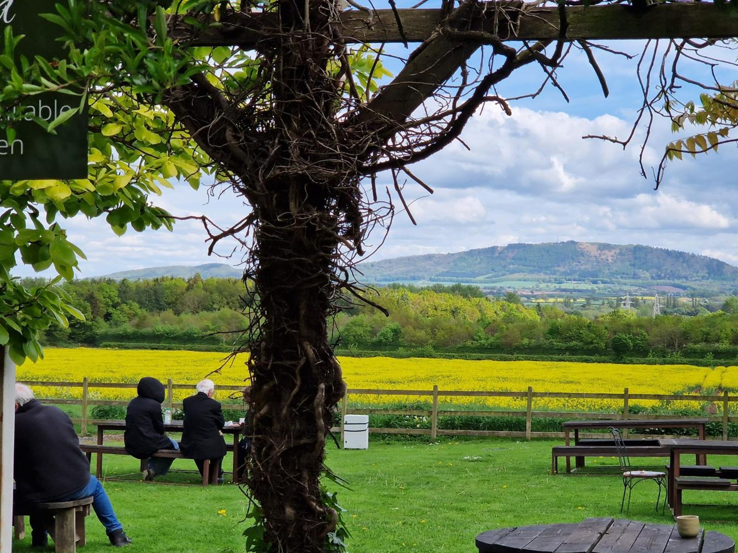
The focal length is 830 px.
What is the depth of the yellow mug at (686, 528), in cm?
426.2
